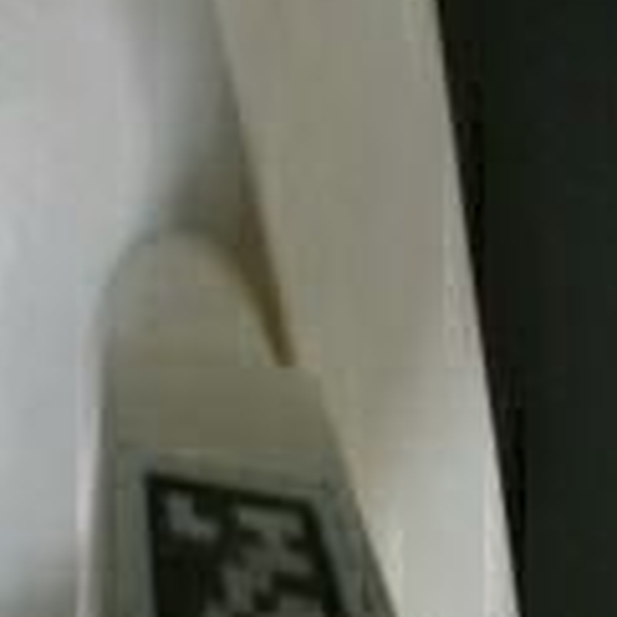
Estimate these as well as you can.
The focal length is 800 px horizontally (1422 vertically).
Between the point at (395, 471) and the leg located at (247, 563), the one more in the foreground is the leg located at (247, 563).
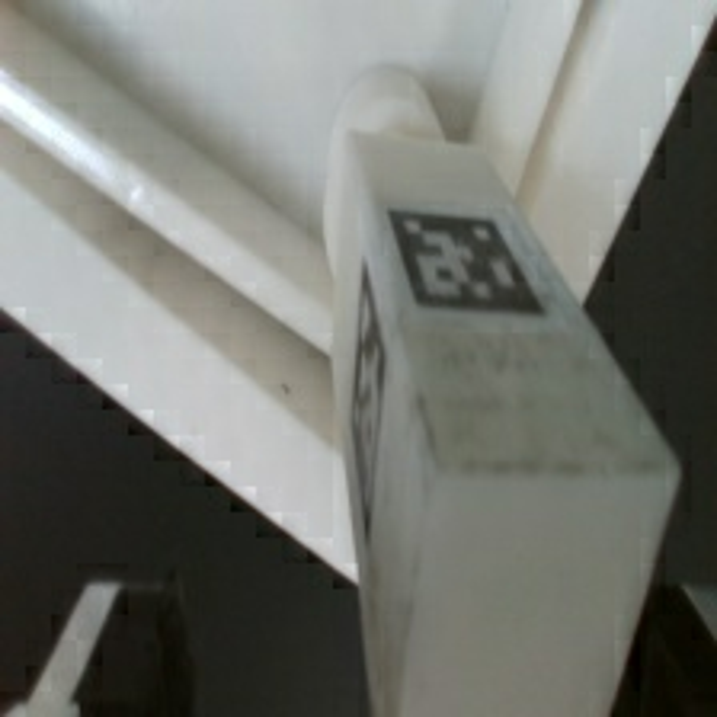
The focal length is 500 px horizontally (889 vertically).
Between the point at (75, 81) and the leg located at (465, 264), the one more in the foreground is the leg located at (465, 264).
